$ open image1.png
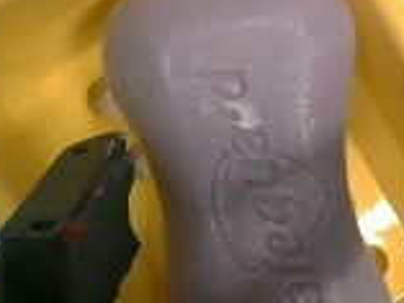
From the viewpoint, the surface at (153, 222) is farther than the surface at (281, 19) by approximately 25 mm.
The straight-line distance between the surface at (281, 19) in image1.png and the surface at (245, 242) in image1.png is 42 mm.
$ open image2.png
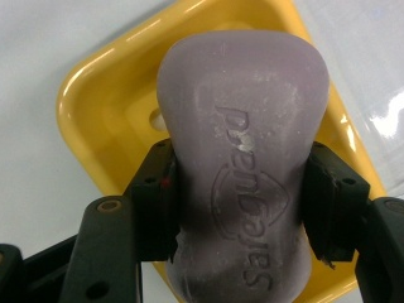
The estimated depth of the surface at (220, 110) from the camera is 64 mm.
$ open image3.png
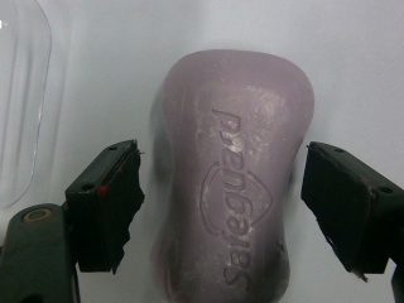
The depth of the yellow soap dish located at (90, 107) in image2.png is 103 mm.
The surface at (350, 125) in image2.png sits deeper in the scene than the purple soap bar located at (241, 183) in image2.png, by 32 mm.
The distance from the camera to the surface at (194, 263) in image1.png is 108 mm.
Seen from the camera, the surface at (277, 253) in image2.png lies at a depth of 72 mm.
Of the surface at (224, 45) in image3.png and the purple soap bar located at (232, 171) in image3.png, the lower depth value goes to the purple soap bar located at (232, 171) in image3.png.
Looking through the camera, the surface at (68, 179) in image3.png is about 118 mm away.
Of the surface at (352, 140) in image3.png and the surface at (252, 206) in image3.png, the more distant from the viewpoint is the surface at (352, 140) in image3.png.
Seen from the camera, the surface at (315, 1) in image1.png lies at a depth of 104 mm.
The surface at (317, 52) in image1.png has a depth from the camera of 102 mm.
